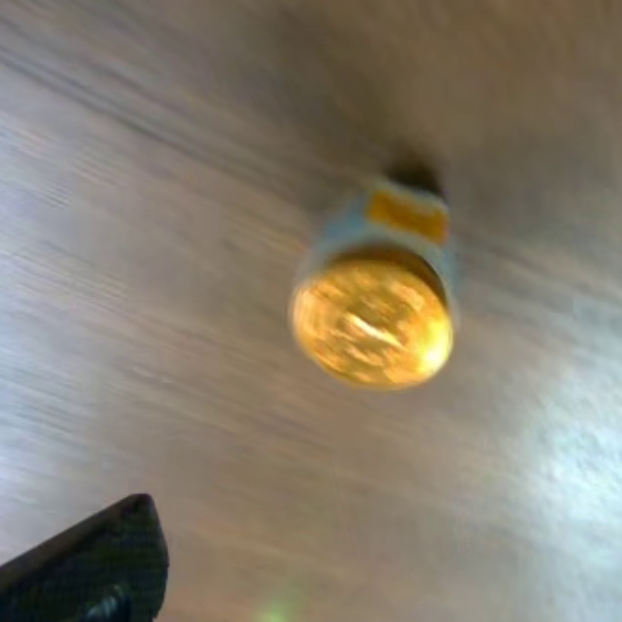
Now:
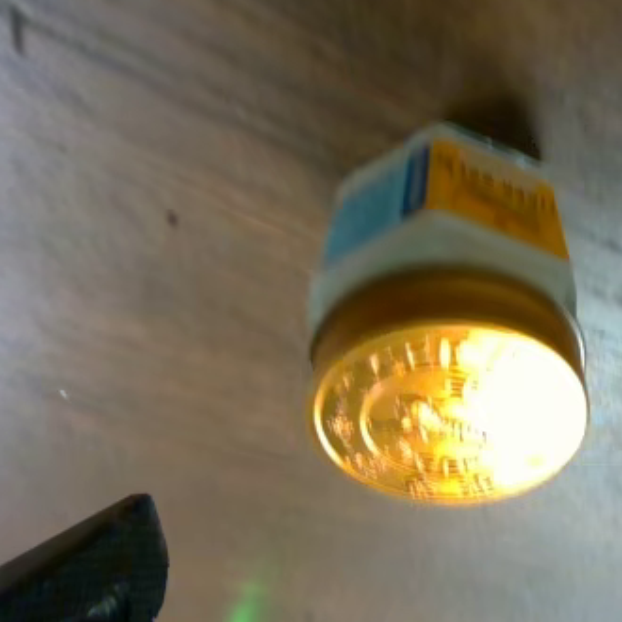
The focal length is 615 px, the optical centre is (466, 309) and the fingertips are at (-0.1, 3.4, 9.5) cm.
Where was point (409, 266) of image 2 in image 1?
[353, 248]
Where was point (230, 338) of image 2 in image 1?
[259, 326]
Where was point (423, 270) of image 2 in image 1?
[361, 248]
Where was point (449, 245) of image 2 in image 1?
[374, 236]
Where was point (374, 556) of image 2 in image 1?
[373, 519]
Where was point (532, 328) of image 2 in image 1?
[418, 275]
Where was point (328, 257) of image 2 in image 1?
[314, 251]
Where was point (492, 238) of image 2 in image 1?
[399, 232]
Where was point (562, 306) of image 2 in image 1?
[439, 272]
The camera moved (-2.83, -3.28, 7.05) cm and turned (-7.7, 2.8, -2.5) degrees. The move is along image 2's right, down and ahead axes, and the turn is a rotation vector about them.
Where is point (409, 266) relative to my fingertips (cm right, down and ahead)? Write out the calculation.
Match in image 1: (353, 248)
Lens distortion: small
With the camera's turn undone = (353, 248) rotated by (7.7, -2.8, 2.5) degrees = (323, 156)
Shift in y = 156 - 266 = -110 px
Pixels from centre = 156 - 309 = -153 px
Depth = (focal length × move down - pixels from centre × move ahead) / shift = (615 × (-3.28) - (-153) × 7.05) / (-110) = (-2017.2 - (-1078.65)) / (-110) = -938.55 / (-110) = 8.5 cm
Right of the camera = (x - centre x) × depth / focal length = (409 - 466) × 8.5 / 615 = -0.8 cm
Down from the camera = (y - centre y) × depth / focal length = (266 - 309) × 8.5 / 615 = -0.6 cm
Offset = (right, down, depth) - fingertips = (-0.8, -0.6, 8.5) - (-0.1, 3.4, 9.5) = (-0.7, -4.0, -1.0) cm
Between the fingers? no
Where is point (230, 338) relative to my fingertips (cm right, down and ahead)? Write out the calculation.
Match in image 1: (259, 326)
Lens distortion: small
With the camera's turn undone = (259, 326) rotated by (7.7, -2.8, 2.5) degrees = (225, 233)
Shift in y = 233 - 338 = -105 px
Pixels from centre = 233 - 309 = -76 px
Depth = (focal length × move down - pixels from centre × move ahead) / shift = (615 × (-3.28) - (-76) × 7.05) / (-105) = (-2017.2 - (-535.8)) / (-105) = -1481.4 / (-105) = 14.1 cm
Right of the camera = (x - centre x) × depth / focal length = (230 - 466) × 14.1 / 615 = -5.4 cm
Down from the camera = (y - centre y) × depth / focal length = (338 - 309) × 14.1 / 615 = 0.7 cm
Offset = (right, down, depth) - fingertips = (-5.4, 0.7, 14.1) - (-0.1, 3.4, 9.5) = (-5.3, -2.7, 4.6) cm
Between the fingers? no
